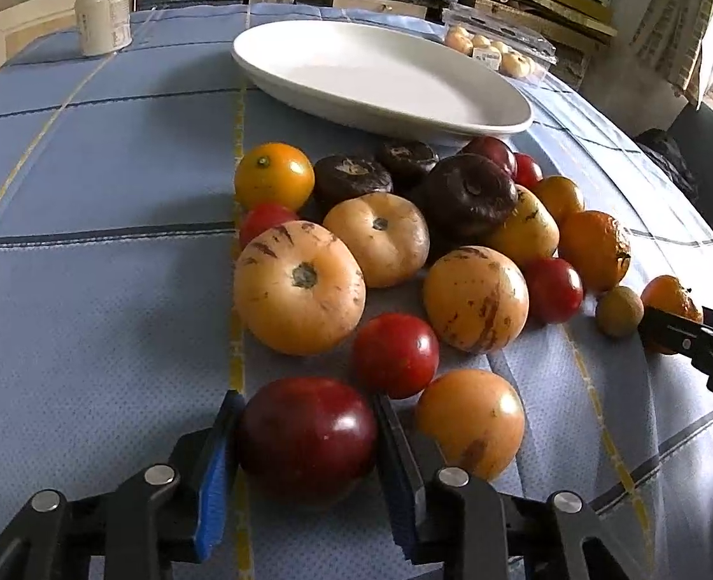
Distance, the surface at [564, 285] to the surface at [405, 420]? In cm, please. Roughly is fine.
Roughly 10 centimeters.
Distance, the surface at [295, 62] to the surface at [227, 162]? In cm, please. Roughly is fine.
Roughly 17 centimeters.
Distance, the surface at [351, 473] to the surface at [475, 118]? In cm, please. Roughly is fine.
Roughly 32 centimeters.
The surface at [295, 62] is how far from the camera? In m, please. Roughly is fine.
That's 0.32 meters.
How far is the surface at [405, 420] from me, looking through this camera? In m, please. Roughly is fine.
0.13 meters, roughly.
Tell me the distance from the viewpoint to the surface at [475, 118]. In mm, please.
319 millimeters from the camera.
